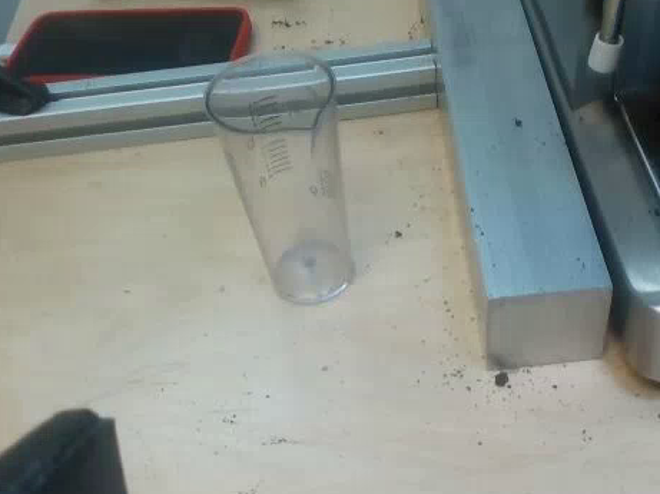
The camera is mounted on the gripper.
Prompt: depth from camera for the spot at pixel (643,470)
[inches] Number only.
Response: 13.2

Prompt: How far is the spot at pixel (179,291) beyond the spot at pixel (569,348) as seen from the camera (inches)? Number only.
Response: 2.5

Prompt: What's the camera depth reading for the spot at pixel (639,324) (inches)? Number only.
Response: 13.4

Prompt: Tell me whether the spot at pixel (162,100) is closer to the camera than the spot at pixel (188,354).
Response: No.

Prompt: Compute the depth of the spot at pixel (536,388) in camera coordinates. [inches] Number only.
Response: 14.5

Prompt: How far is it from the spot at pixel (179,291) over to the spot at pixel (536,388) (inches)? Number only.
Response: 7.0

